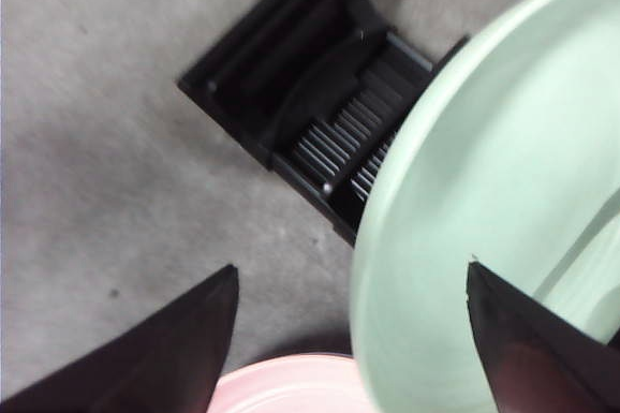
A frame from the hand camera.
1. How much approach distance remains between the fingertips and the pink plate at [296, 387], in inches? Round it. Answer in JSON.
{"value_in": 3}
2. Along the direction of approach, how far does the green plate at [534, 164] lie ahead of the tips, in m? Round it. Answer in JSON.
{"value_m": 0.09}
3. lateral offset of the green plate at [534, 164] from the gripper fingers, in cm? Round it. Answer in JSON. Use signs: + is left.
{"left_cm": -8}
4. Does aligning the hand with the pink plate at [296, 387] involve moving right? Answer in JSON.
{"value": false}
